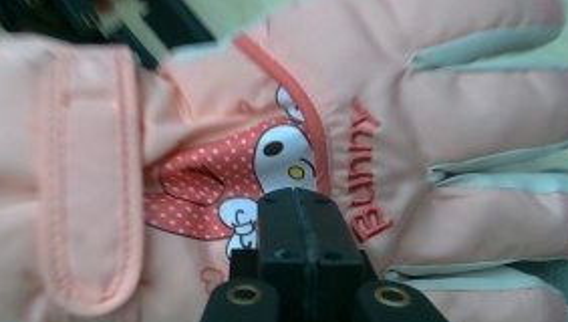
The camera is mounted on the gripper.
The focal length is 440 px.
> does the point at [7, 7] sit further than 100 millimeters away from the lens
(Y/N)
Y
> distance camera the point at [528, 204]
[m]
The point at [528, 204] has a depth from the camera of 0.121 meters.
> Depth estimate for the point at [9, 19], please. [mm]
In camera coordinates, the point at [9, 19] has a depth of 165 millimeters.
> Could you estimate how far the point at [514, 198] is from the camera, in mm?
The point at [514, 198] sits 121 millimeters from the camera.
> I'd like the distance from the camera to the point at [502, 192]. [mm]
The z-distance from the camera to the point at [502, 192] is 122 millimeters.
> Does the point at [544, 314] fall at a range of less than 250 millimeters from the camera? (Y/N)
Y
